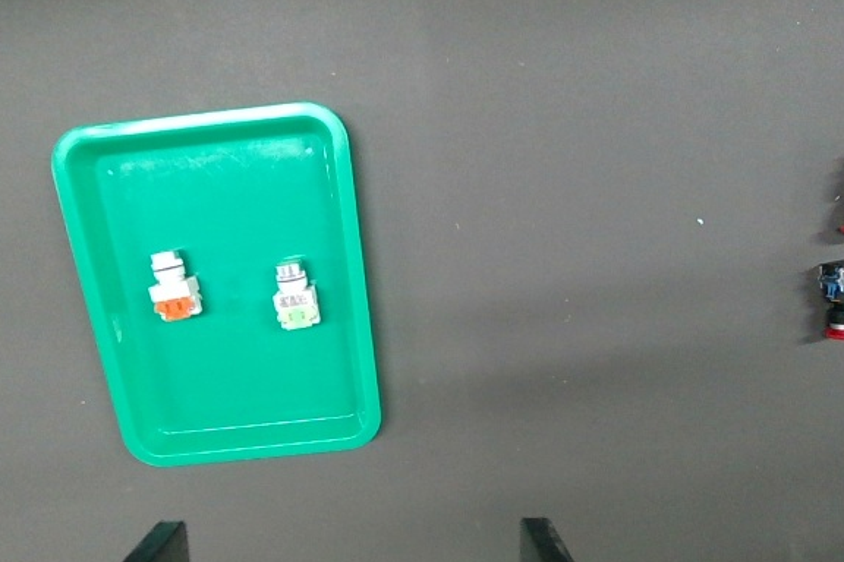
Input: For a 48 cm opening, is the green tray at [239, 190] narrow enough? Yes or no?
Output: yes
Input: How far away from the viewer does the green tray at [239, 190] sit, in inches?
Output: 20.9 in
